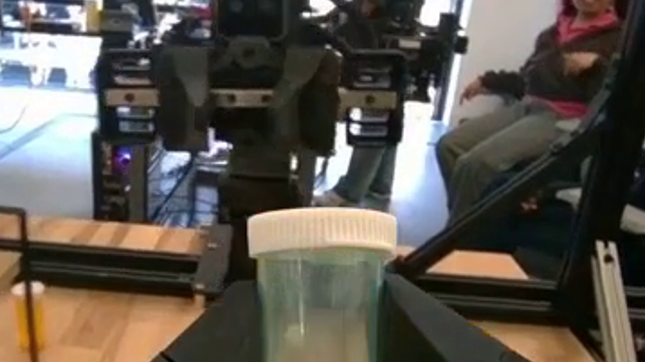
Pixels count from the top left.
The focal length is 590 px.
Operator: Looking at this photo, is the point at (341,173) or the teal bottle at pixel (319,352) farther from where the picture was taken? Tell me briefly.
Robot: My answer is the point at (341,173).
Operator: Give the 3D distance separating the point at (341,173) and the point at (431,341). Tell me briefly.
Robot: Around 3.436 m, point to point.
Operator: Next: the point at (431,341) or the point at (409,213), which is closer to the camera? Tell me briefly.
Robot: Should be the point at (431,341).
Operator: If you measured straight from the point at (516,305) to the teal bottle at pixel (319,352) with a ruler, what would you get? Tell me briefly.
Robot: Roughly 0.650 m.
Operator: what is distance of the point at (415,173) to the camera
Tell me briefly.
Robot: Maybe 4.029 m.
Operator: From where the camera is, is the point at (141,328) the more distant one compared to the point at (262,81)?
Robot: yes
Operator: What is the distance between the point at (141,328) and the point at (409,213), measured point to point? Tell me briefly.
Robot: Looks like 2.839 m.
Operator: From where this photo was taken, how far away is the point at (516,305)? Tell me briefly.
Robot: Maybe 0.703 m.
